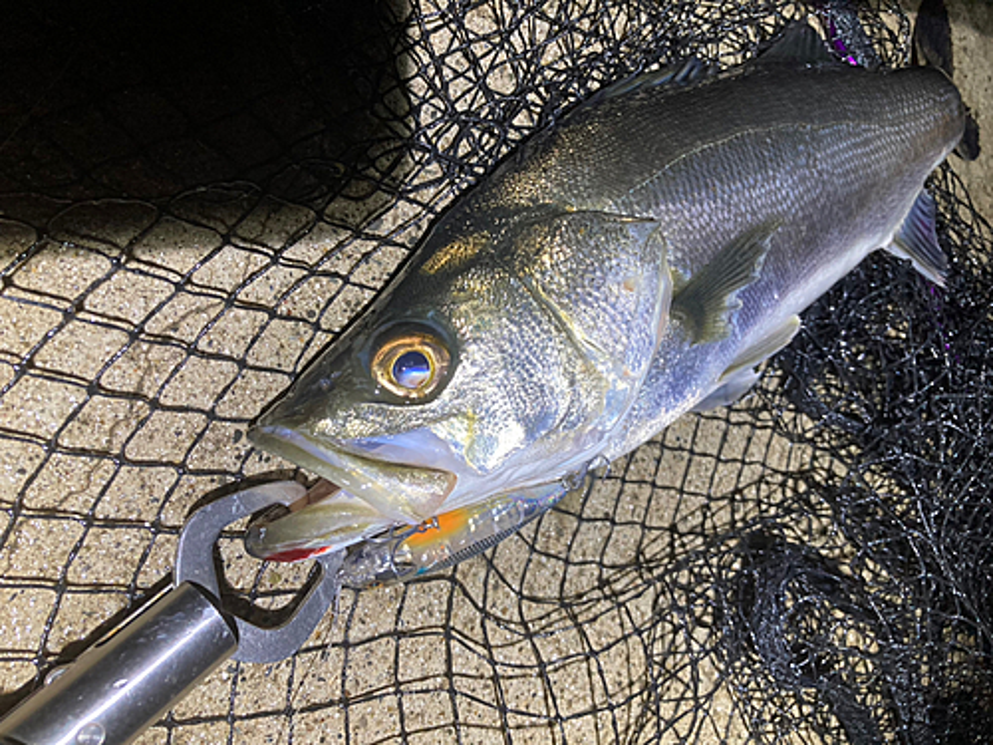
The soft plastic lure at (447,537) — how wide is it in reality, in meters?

0.019 meters

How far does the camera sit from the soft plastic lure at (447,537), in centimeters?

31.0 centimeters

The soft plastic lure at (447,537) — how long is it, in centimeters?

10.0 centimeters

